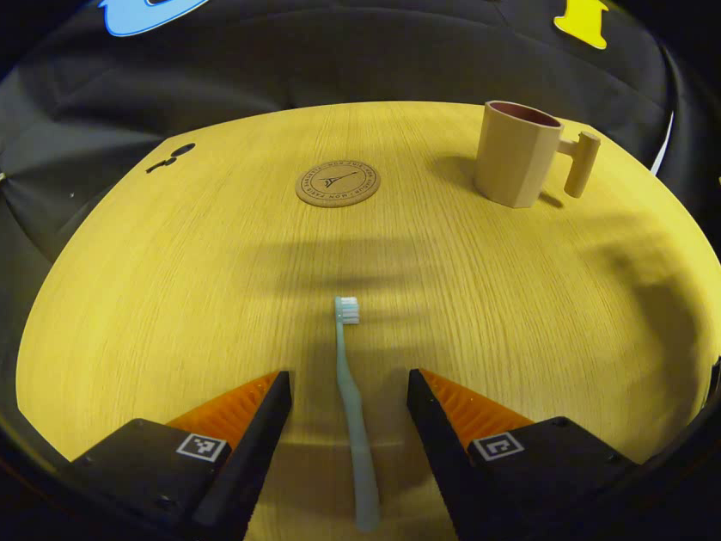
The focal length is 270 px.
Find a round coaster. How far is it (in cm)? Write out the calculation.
Location: (336, 183)
Opposite edges: (296, 183), (378, 183)
Span in pixels = 378 − 296 = 82 px
True span ≈ 9.1 cm
Distance from the camera = focal length × true span ÷ span in pixels = 270 × 9.1 ÷ 82 = 30.0 cm
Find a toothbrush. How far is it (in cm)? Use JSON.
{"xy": [347, 312], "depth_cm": 17.5}
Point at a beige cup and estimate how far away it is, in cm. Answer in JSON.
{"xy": [519, 130], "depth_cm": 16.8}
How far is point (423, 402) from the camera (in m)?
0.113
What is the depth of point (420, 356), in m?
0.155
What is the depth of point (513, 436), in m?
0.064
